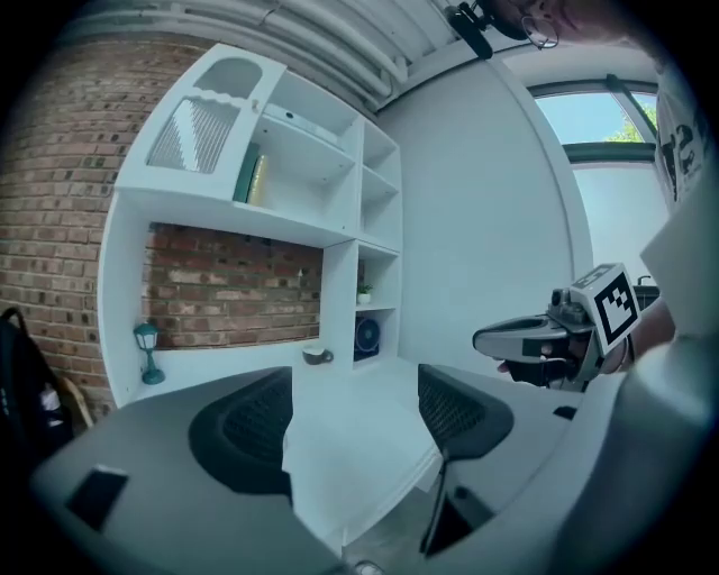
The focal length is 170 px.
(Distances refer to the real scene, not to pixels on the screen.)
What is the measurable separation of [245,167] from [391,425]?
2.812 ft

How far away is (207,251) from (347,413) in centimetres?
75.8

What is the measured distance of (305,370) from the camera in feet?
2.038

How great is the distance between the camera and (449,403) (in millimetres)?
57

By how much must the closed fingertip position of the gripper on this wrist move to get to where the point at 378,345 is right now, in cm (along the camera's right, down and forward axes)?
(8.4, 24.7, 71.4)

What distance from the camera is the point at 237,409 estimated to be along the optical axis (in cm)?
4.6

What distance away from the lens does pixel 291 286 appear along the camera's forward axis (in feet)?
2.587

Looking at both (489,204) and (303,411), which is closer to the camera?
(303,411)

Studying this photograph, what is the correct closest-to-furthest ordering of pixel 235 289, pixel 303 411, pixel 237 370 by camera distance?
pixel 303 411
pixel 237 370
pixel 235 289

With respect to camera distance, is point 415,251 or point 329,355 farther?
point 415,251

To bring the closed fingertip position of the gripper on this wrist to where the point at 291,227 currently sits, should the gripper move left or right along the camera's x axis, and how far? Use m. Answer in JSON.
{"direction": "left", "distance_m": 0.232}

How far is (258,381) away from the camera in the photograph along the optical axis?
0.064m

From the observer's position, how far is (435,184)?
2.635ft

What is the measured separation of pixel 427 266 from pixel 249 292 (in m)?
0.835

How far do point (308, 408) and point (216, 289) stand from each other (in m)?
0.561

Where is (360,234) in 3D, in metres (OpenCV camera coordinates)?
(0.002, -0.198, 0.641)

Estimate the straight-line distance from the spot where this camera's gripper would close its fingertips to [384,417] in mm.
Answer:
419

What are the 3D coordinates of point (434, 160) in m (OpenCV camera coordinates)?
(0.427, -0.721, 0.805)

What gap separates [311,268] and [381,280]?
1.209 ft

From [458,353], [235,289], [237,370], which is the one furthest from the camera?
[458,353]

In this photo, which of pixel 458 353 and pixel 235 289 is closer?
pixel 235 289

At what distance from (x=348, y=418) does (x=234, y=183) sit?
26.31 inches

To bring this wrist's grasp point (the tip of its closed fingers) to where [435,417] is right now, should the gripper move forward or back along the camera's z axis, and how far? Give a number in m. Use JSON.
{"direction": "back", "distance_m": 0.044}

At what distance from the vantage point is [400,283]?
0.822 metres

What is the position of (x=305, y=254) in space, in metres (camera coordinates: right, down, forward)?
(-0.277, -0.158, 0.834)

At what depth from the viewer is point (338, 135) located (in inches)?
29.25

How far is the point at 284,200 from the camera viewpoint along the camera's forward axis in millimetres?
671
